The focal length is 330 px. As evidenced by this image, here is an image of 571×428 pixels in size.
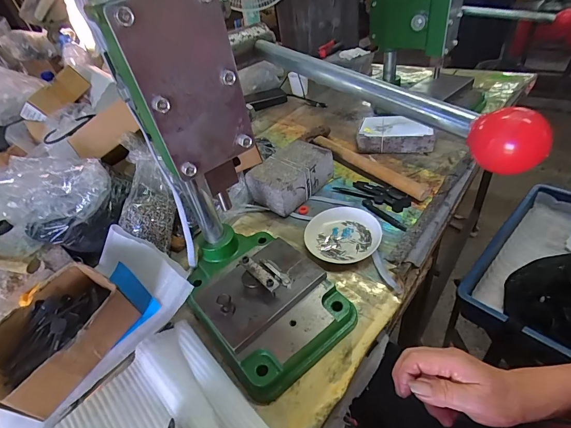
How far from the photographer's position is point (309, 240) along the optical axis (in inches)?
21.00

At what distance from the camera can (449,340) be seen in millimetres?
872

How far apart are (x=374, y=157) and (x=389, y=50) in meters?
0.26

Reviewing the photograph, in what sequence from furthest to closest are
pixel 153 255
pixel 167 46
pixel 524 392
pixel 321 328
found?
pixel 153 255, pixel 321 328, pixel 524 392, pixel 167 46

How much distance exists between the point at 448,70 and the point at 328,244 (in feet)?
2.02

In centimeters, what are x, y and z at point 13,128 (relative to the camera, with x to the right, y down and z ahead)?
(-72.4, -22.7, 87.1)

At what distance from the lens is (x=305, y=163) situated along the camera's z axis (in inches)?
23.65

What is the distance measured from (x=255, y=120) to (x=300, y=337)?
24.40 inches

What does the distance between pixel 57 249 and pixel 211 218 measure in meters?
0.27

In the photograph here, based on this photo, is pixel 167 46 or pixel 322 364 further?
pixel 322 364

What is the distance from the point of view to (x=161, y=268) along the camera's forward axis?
1.634 feet

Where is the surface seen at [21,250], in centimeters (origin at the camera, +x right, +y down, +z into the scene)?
(-41.2, 5.6, 51.0)

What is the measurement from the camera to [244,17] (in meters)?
1.29

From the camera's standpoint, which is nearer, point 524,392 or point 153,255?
point 524,392

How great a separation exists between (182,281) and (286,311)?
162 mm

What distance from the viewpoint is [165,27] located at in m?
0.21

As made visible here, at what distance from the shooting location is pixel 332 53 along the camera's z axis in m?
0.99

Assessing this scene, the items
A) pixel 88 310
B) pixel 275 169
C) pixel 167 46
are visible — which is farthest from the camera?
pixel 275 169

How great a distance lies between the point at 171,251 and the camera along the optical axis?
1.875 ft

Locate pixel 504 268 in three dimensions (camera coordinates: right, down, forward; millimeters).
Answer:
(445, 110, 666)

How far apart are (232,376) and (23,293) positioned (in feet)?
1.20

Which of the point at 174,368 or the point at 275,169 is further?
the point at 275,169

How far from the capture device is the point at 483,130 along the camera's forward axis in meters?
0.17
